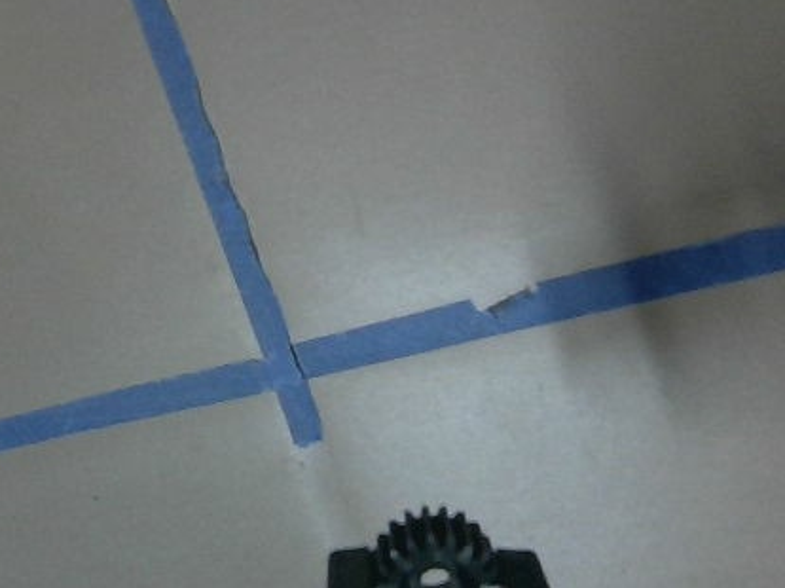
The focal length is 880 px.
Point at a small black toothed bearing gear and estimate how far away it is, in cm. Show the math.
Location: (433, 558)
Edges: (376, 578), (493, 578)
Size in the image = 493 − 376 = 117 px
Real size ≈ 2.0 cm
Depth = focal length × real size ÷ size in the image = 880 × 2.0 ÷ 117 = 15.0 cm
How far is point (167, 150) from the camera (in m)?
0.226
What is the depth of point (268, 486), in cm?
24.4
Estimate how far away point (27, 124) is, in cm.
24.0
